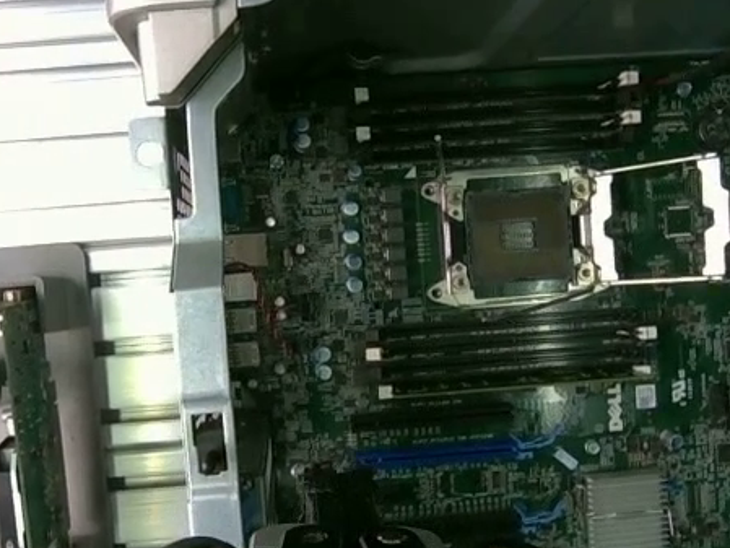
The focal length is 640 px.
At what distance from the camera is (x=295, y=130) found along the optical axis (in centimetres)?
35.0

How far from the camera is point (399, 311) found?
1.169 ft

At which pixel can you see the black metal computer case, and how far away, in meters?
(469, 5), 0.273 meters

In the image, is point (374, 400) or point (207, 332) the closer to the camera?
point (207, 332)

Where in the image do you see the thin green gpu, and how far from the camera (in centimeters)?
[33, 413], 29.1 centimeters

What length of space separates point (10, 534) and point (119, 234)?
6.59 inches

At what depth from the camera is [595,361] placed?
0.37 metres

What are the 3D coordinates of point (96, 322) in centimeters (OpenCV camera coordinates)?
(-15.5, 2.8, 35.7)

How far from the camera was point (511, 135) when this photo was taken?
36.4cm

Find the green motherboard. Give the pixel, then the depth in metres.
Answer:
(321,233), 0.352 metres

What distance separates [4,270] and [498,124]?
0.29m

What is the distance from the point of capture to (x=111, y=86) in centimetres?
35.9

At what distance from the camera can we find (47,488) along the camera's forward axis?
0.995 ft

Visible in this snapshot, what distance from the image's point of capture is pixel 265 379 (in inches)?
13.59

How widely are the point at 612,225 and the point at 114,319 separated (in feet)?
0.93

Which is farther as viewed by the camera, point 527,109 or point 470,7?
point 527,109

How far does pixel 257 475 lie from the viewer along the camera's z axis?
0.24 metres

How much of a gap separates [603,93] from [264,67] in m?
0.19

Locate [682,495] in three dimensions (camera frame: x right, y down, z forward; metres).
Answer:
(0.179, 0.126, 0.374)
